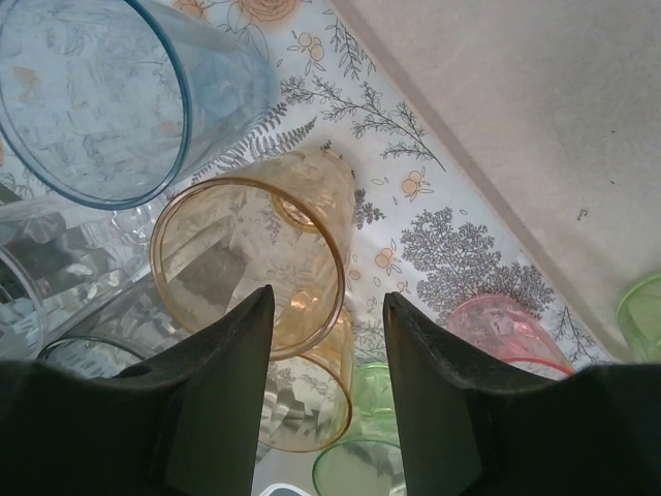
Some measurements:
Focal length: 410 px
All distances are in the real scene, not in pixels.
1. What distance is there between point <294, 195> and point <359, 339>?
21.1 cm.
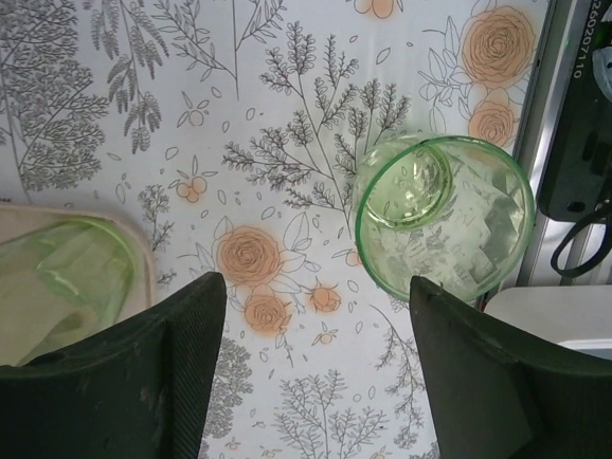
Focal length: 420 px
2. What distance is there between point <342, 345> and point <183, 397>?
18.7 cm.
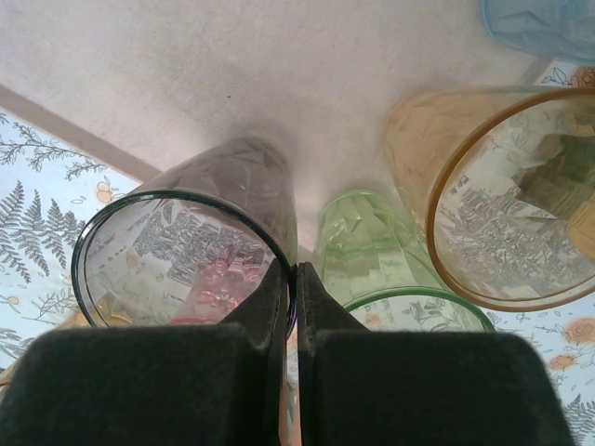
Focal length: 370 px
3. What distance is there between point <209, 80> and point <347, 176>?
11.3 cm.
